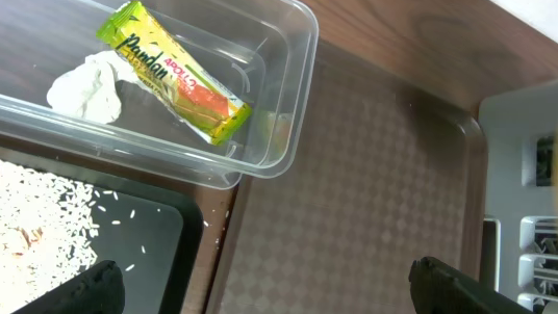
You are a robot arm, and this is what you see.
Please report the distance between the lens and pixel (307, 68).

24.2 cm

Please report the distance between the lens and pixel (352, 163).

36.9 cm

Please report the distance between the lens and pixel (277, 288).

31.4 cm

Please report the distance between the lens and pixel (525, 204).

38.1 cm

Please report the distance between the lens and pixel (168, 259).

28.1 cm

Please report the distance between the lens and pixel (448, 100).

42.9 cm

